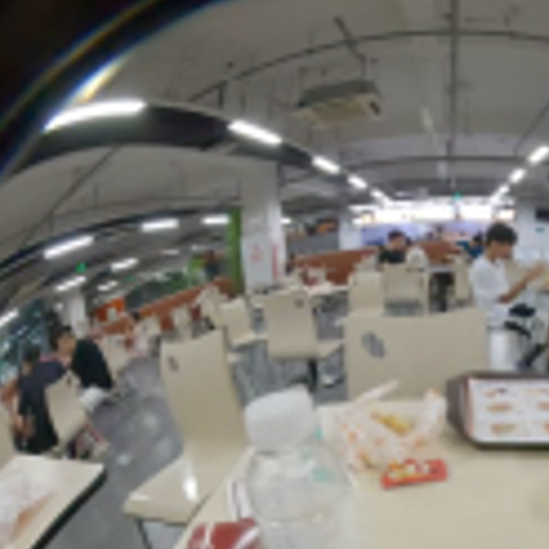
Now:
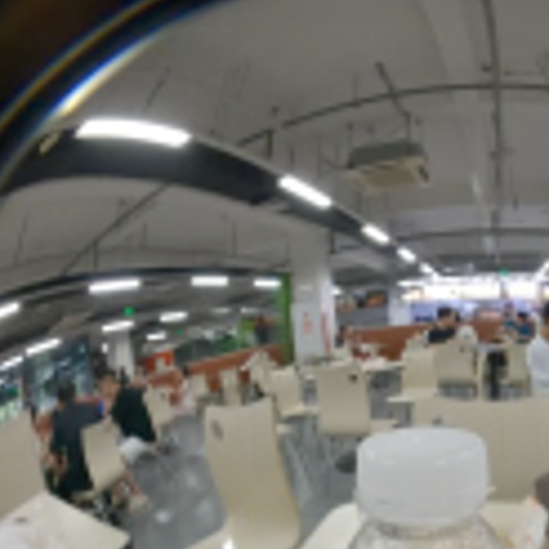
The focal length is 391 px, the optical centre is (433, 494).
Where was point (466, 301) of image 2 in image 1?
[418, 223]
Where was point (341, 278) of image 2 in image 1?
[291, 208]
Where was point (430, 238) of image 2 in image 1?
[382, 166]
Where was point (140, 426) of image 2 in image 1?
[98, 374]
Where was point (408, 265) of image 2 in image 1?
[359, 192]
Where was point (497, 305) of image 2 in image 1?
[450, 227]
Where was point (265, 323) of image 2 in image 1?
[215, 258]
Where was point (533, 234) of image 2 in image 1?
[488, 161]
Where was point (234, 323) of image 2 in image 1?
[184, 261]
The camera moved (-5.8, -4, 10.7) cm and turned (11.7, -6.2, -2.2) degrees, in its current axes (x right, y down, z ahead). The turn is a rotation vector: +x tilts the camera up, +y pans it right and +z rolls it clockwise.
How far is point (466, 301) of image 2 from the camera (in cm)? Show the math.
Match in image 1: (418, 223)
Lens distortion: too large to triangulate
Estimated depth: about 710.0 cm
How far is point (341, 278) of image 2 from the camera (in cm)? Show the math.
Match in image 1: (291, 208)
Lens distortion: too large to triangulate
Estimated depth: about 739.5 cm
